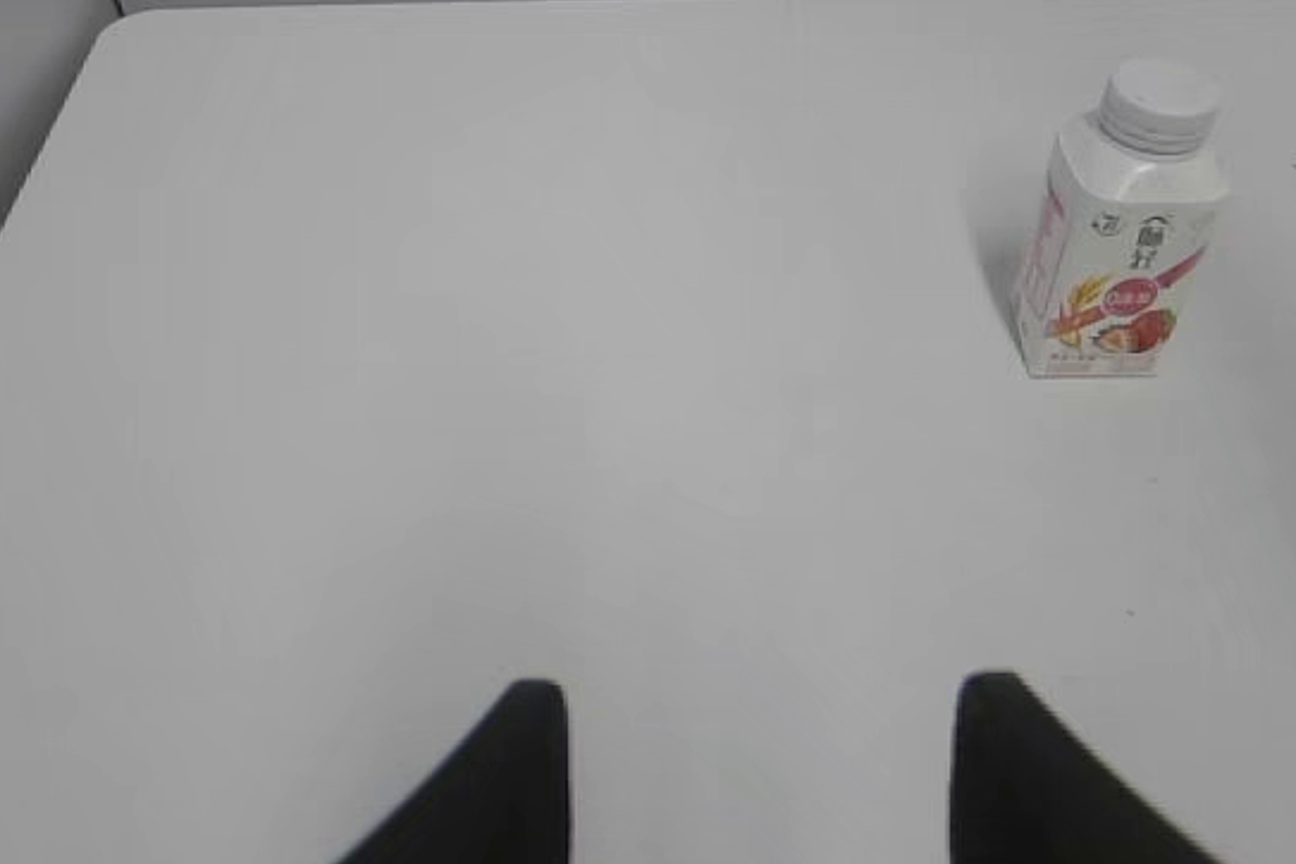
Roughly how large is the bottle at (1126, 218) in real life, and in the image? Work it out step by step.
Actual size ~ 12.7 cm
Endpoints: (1084, 375), (1169, 64)
Size in pixels = sqrt((1169 - 1084)**2 + (375 - 64)**2) = 322 px
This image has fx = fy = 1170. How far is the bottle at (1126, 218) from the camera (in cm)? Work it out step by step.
Distance = focal length * actual size / size in pixels = 1170 * 12.7 / 322 = 46.1 cm
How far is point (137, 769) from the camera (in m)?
0.37
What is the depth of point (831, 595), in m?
0.41
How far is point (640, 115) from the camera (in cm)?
62.3
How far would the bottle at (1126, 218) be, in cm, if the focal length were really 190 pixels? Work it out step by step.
Distance = focal length * actual size / size in pixels = 190 * 12.7 / 322 = 7.5 cm
